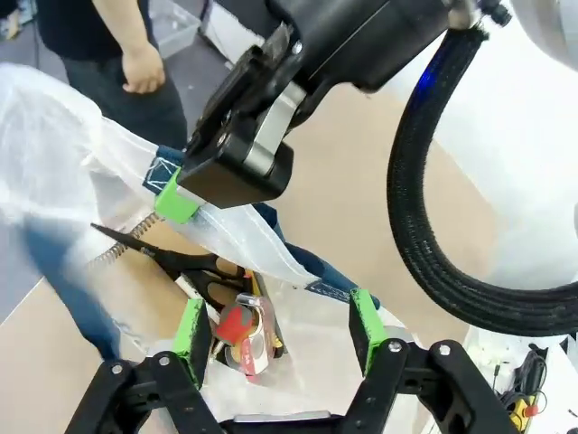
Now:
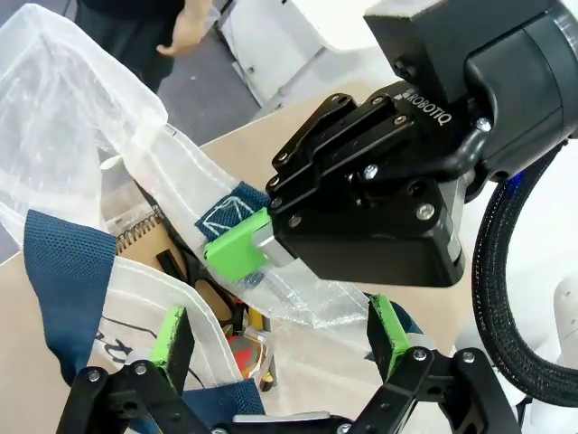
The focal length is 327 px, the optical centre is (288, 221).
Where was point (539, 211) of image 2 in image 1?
[548, 139]
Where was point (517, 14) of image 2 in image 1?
out of view
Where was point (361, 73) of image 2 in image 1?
hidden
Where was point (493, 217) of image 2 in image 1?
[394, 147]
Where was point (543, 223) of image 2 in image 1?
[555, 151]
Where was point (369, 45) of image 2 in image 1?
hidden
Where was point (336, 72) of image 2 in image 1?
hidden
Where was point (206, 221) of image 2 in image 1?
moved
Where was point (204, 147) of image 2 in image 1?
hidden
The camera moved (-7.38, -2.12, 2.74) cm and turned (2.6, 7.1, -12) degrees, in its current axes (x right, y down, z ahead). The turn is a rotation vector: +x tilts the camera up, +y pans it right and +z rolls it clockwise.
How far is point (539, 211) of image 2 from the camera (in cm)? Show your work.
Same point in image 1: (548, 139)
Lens distortion: too large to triangulate
Depth by eye ~ 83.1 cm
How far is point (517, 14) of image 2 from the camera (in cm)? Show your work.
Same point in image 1: out of view, so can't triangulate
Depth by eye ~ 8.2 cm
